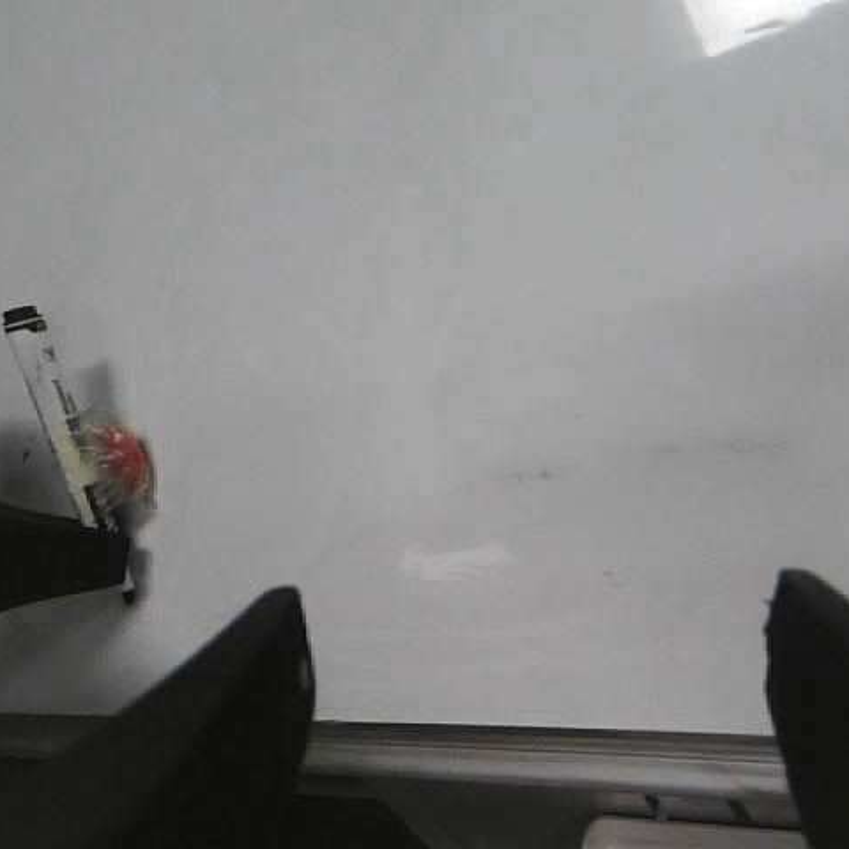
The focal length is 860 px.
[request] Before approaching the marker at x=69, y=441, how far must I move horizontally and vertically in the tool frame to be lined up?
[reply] You'd move 20.4 centimetres left and 7.9 centimetres down.
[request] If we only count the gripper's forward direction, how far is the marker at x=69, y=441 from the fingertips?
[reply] About 26.0 centimetres along the axis.
